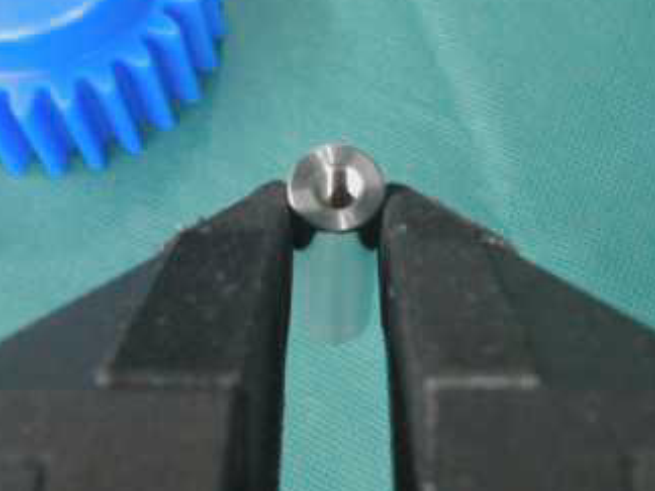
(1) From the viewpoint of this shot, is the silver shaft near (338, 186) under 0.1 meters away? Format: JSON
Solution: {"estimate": false}
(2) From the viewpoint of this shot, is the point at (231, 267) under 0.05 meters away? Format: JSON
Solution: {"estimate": false}
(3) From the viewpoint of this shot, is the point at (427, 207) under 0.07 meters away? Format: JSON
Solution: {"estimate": false}
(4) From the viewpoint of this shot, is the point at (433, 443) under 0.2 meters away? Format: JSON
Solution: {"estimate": true}
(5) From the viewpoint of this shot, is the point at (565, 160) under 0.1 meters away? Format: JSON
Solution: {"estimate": false}
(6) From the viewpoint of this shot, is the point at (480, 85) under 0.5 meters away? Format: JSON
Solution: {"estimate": true}
